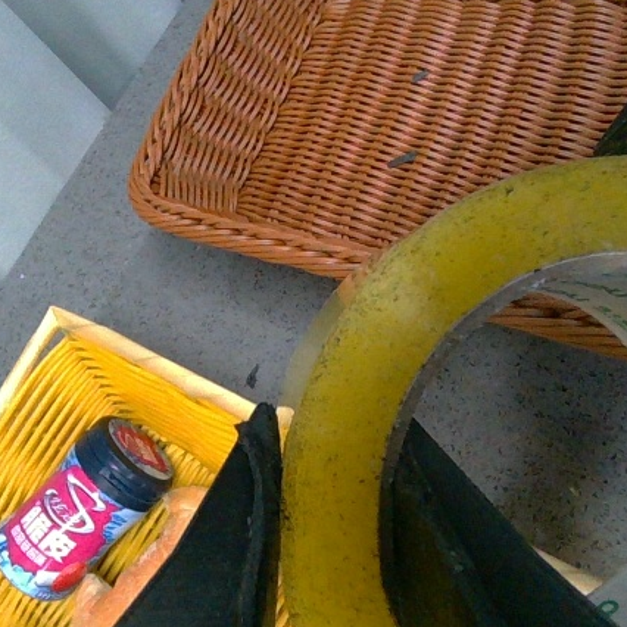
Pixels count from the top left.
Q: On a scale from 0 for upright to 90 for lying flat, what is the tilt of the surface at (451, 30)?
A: 89 degrees
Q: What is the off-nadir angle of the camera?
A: 29 degrees
